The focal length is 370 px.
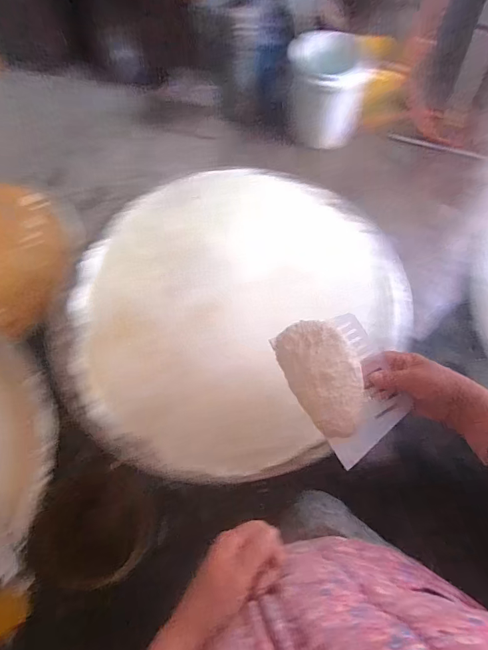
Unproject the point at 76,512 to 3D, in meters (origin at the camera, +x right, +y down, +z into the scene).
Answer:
(-0.409, 0.457, 0.911)

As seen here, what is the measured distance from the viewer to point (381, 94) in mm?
1750

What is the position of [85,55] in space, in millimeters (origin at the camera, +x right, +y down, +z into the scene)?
(-830, -1411, 1958)

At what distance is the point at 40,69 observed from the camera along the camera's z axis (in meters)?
2.012

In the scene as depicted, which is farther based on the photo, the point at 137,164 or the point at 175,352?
the point at 137,164

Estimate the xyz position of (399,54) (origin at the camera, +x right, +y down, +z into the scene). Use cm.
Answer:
(68.5, -119.5, 165.0)

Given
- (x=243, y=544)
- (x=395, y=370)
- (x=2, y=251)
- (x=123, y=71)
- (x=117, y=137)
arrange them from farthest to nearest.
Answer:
(x=117, y=137)
(x=123, y=71)
(x=2, y=251)
(x=395, y=370)
(x=243, y=544)

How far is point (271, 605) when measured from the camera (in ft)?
0.966

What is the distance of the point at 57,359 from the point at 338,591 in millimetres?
545

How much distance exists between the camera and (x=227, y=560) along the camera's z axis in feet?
1.092

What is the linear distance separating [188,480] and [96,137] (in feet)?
7.495

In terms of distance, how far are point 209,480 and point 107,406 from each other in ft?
0.651

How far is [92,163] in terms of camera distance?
2.309 m

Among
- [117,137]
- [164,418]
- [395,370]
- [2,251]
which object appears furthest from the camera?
[117,137]

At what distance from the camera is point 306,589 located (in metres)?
0.295

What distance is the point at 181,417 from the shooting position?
580mm

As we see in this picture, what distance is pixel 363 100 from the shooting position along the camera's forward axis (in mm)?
1780

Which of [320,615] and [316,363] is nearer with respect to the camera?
[320,615]

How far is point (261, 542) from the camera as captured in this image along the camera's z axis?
1.130ft

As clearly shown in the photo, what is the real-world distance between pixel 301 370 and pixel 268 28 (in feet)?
6.012

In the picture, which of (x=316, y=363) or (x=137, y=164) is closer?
(x=316, y=363)

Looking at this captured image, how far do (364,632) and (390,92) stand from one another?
81.05 inches

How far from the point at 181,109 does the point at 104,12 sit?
53.1 cm
